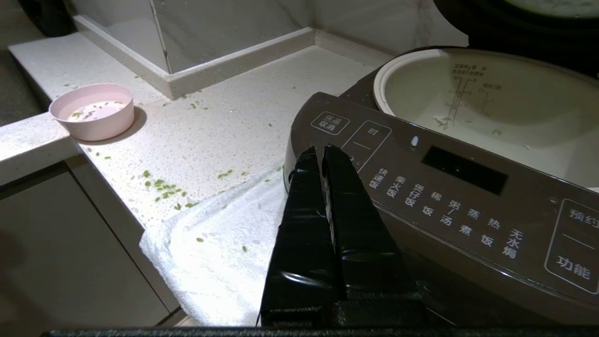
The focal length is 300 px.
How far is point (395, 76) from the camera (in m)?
0.33
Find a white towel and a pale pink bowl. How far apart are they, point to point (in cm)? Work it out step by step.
White towel: pixel (213, 272), depth ~ 32.4 cm
Pale pink bowl: pixel (100, 123), depth ~ 45.9 cm
Gap in the image plane ~ 27.8 cm
Depth gap = 45.9 - 32.4 = 13.5 cm
Total distance = sqrt(gap in the image plane**2 + depth gap**2) = sqrt(27.8**2 + 13.5**2) = 30.9 cm
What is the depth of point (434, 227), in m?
0.15
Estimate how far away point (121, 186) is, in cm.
41.9
